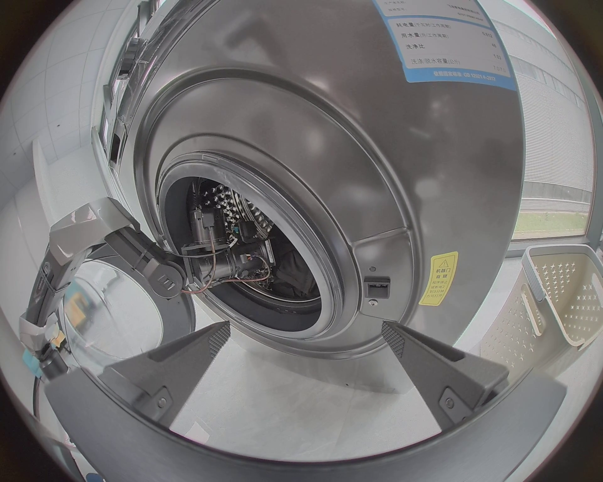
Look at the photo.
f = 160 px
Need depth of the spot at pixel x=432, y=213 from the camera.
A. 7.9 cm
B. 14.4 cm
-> A
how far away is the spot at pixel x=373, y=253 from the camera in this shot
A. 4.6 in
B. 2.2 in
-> A
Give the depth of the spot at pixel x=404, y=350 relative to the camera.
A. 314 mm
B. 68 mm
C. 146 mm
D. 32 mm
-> B
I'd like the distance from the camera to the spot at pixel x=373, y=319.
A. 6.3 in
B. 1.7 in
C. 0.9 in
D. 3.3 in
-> A
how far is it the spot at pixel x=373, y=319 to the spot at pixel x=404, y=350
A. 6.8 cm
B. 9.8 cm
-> B
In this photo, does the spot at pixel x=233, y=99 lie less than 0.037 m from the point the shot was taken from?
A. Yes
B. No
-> B
